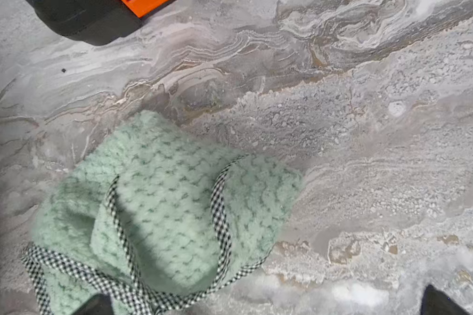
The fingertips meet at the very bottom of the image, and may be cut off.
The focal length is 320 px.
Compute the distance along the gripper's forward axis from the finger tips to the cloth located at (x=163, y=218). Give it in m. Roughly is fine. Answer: 0.08 m.
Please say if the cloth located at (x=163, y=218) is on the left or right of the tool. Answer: Left.
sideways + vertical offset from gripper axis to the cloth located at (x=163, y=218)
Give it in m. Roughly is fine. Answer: 0.06 m left, then 0.04 m down.
